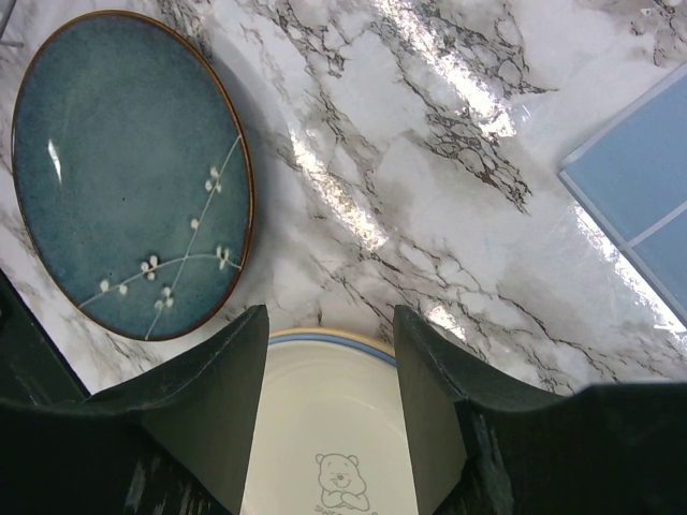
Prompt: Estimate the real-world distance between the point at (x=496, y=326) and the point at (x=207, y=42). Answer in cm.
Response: 24.2 cm.

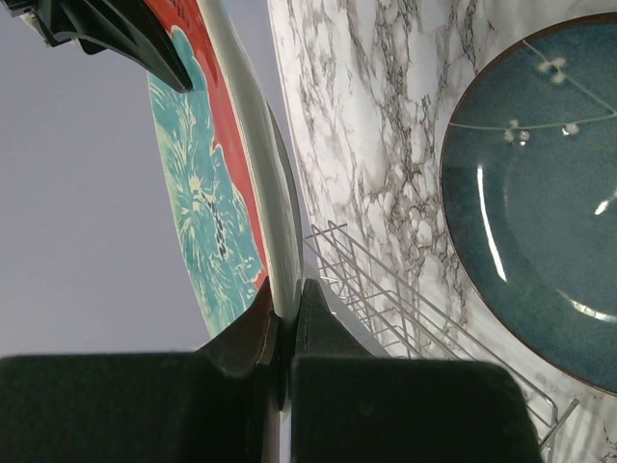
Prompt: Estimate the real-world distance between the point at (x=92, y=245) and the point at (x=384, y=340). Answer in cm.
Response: 50.4 cm.

